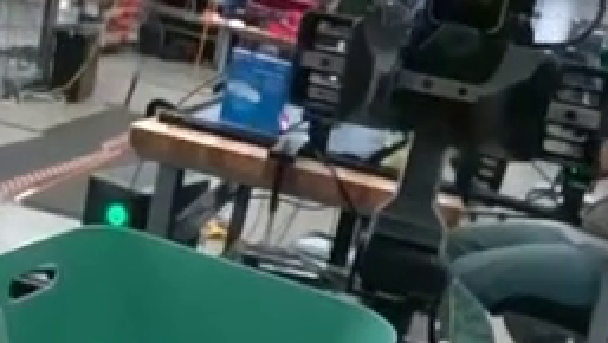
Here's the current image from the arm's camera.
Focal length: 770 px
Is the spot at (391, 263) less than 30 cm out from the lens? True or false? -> false
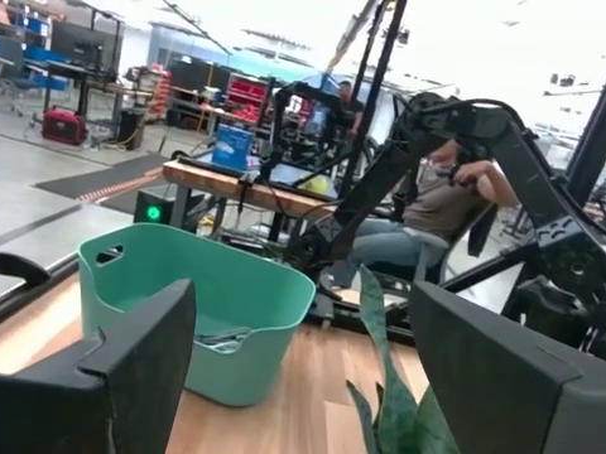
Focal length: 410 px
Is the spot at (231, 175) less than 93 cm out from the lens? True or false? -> false
